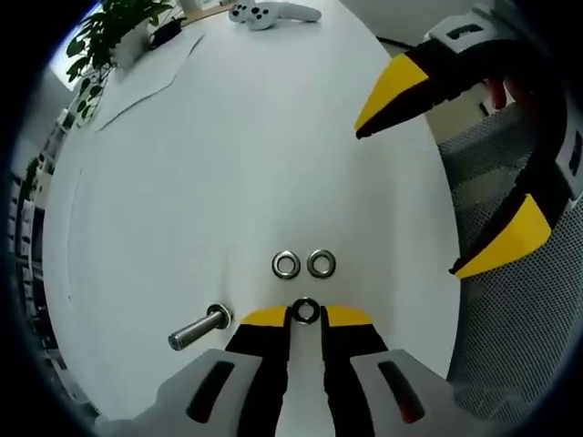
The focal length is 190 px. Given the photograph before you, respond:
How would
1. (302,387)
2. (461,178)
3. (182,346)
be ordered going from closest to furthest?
(182,346) < (302,387) < (461,178)

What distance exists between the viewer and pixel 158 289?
0.129 m

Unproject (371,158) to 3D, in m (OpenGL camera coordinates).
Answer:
(0.055, 0.051, -0.144)

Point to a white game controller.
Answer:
(273,13)

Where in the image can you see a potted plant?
[118, 27]

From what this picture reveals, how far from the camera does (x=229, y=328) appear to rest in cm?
12.2

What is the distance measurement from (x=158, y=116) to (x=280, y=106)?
166 mm

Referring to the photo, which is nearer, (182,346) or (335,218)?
(182,346)

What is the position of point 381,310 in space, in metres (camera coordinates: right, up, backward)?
(0.057, -0.064, -0.121)

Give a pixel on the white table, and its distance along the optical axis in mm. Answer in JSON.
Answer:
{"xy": [228, 165], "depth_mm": 147}

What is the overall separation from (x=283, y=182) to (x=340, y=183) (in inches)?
1.66

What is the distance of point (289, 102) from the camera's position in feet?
0.519

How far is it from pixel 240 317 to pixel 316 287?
0.060 metres

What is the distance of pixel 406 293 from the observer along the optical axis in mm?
123

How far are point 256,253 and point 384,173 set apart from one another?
0.380 feet

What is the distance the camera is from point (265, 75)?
16.9 cm

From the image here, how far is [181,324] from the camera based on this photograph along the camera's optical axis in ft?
0.402

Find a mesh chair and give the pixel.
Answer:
(518, 337)

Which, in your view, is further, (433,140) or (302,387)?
(433,140)

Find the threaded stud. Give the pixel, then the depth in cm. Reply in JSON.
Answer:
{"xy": [202, 329], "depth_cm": 8.9}

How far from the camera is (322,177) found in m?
0.142

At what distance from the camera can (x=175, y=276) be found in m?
0.131
